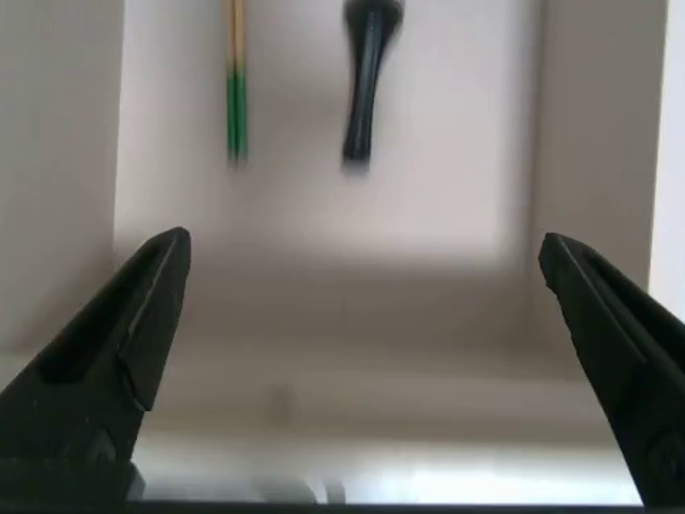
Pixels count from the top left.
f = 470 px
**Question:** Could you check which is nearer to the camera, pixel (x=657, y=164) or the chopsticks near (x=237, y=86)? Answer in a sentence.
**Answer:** Comparing pixel (x=657, y=164) and the chopsticks near (x=237, y=86), the smaller distance from the camera belongs to pixel (x=657, y=164).

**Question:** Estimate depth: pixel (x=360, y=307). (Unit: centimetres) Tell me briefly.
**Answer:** The distance between the lens and pixel (x=360, y=307) is 37.6 centimetres.

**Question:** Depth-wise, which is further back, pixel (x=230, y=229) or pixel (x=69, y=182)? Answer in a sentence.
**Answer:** Ranking pixel (x=230, y=229) and pixel (x=69, y=182) by depth, the farther comes out as pixel (x=230, y=229).

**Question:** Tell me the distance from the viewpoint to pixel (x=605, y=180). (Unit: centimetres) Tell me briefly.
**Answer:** Pixel (x=605, y=180) appears at a camera distance of 28.6 centimetres.

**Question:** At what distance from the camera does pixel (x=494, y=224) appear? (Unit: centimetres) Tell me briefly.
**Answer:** Pixel (x=494, y=224) has a depth from the camera of 37.8 centimetres.

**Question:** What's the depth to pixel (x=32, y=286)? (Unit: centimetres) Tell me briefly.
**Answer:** The camera's distance to pixel (x=32, y=286) comes out to 26.1 centimetres.

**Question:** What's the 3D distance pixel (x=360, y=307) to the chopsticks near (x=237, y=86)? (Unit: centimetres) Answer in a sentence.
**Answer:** Measured in 3D, the distance from pixel (x=360, y=307) to the chopsticks near (x=237, y=86) is 19.8 centimetres.

